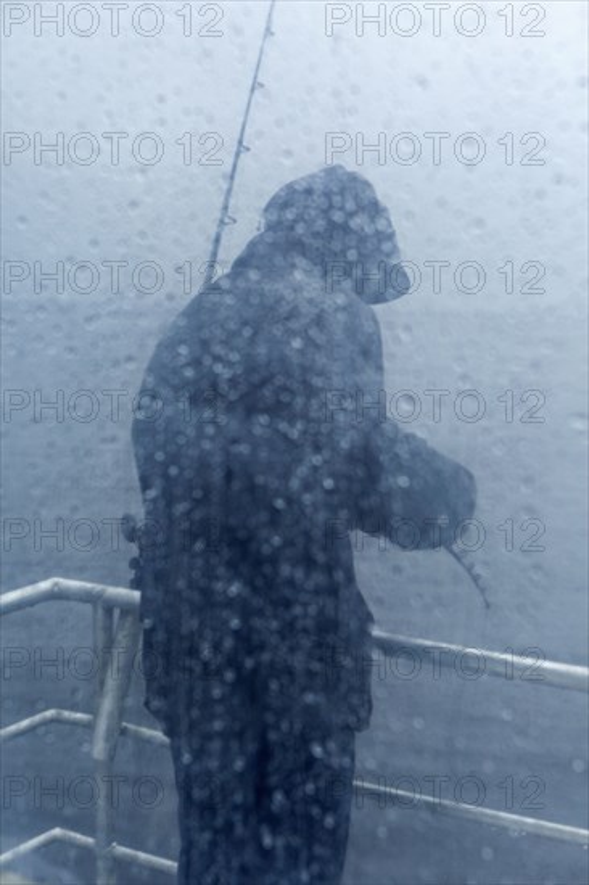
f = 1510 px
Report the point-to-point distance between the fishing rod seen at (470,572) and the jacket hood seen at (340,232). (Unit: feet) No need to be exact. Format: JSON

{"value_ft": 2}

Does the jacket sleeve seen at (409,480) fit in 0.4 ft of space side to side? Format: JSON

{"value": false}

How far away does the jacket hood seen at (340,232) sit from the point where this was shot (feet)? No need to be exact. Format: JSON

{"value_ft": 9}

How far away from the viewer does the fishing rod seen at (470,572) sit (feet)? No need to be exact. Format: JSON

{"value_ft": 9}

